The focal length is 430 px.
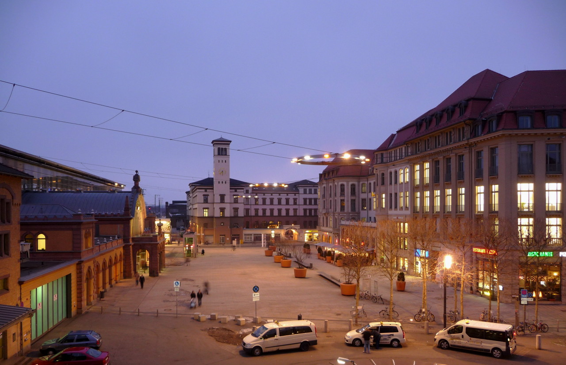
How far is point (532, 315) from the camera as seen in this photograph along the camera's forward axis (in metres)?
29.0

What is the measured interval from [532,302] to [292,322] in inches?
839

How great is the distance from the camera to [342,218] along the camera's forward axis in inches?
2982

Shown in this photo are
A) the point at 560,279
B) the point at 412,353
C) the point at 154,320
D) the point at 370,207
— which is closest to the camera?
the point at 412,353

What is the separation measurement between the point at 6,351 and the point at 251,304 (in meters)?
16.4

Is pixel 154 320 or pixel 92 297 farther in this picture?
pixel 92 297

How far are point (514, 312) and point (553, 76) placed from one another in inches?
793

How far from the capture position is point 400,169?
2061 inches

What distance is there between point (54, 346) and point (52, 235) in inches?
460

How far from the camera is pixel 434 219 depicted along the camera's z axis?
3834cm

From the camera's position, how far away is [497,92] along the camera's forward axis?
3844cm

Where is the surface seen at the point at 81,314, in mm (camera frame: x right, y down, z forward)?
(-13832, 9044, 29594)

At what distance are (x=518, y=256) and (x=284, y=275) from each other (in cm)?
2377

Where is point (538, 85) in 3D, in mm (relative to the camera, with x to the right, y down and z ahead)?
(20767, -7844, 35062)

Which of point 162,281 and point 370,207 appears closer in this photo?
point 162,281

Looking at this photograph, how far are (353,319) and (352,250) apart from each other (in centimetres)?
693

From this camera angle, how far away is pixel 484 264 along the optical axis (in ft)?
113

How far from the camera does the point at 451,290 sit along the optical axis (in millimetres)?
38281

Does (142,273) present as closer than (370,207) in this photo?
Yes

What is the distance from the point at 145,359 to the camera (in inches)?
774

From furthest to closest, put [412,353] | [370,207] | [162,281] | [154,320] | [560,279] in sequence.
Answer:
[370,207] → [162,281] → [560,279] → [154,320] → [412,353]

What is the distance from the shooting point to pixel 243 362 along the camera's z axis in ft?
63.9

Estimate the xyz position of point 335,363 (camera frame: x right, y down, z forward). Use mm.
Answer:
(2334, 7960, 19078)
